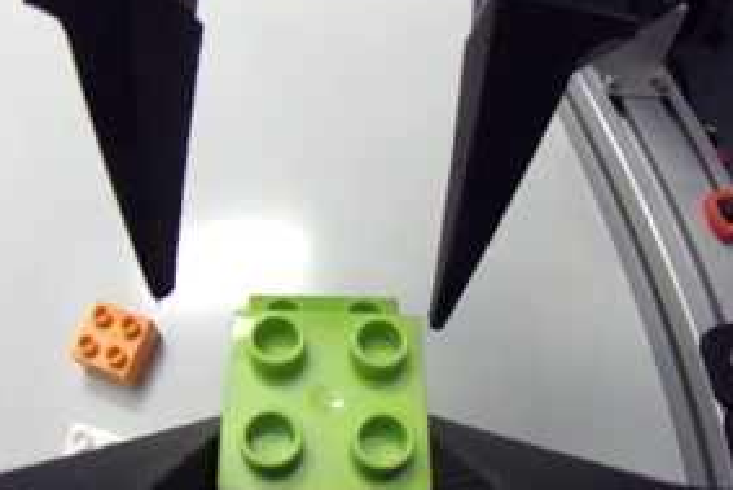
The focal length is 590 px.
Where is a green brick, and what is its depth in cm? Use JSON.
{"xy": [325, 442], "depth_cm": 8.6}
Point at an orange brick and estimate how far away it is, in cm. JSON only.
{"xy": [117, 340], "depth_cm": 26.2}
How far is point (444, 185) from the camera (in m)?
0.327
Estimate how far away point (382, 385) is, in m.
0.092
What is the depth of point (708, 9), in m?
1.418
